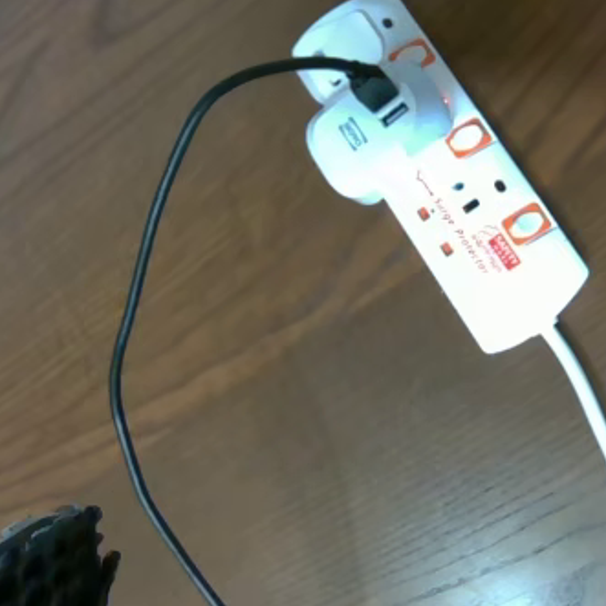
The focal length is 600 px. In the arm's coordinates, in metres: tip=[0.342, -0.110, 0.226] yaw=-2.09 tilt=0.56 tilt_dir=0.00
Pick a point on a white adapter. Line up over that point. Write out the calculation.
White adapter: at (416, 156)
Going straight down, the gripper lands at: (503, 407)
Error right in the picture ≈ -0.038 m
Error up in the picture ≈ 0.125 m
Picture right, in the arm's axes = (cos(yaw), sin(yaw)) = (cos(-2.09), sin(-2.09)) = (-0.496, -0.868)
Picture up, in the arm's axes = (-sin(yaw), cos(yaw)) = (0.868, -0.496)
Move = error right * picture right + error up * picture up = -0.038 * (-0.496, -0.868) + 0.125 * (0.868, -0.496) = (0.127, -0.029) m
New position = tip + move = (0.342, -0.110) + (0.127, -0.029) = (0.469, -0.139) m
Distance to move = sqrt(0.127^2 + (-0.029)^2) = 0.130 m
Lined up before the move (within 0.02 m)? 0.130 >= 0.02, so no
